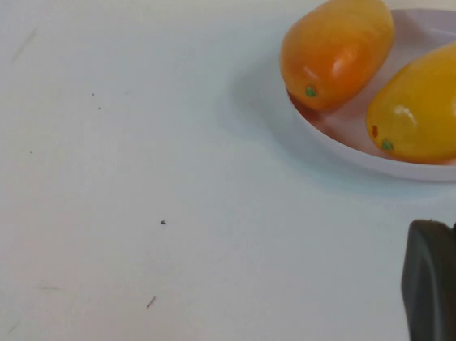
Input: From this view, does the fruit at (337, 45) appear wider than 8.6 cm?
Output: no
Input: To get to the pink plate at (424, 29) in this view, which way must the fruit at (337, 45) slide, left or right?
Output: right
